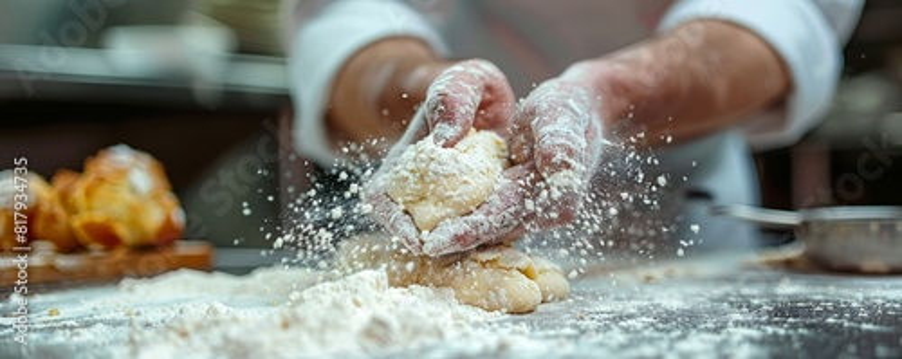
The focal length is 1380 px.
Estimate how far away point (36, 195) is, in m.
1.430
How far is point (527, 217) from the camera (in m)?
1.034
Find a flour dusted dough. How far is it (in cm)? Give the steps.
Position in the image: (462, 273)
Opposite edges: (338, 253), (569, 289)
Size in pixels = sqrt((569 - 338)^2 + (289 - 253)^2) = 234 px
Actual size ≈ 18.0 cm
Distance = focal length * actual size / size in pixels = 1380 * 18.0 / 234 = 106.2 cm
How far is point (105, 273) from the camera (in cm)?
140.4
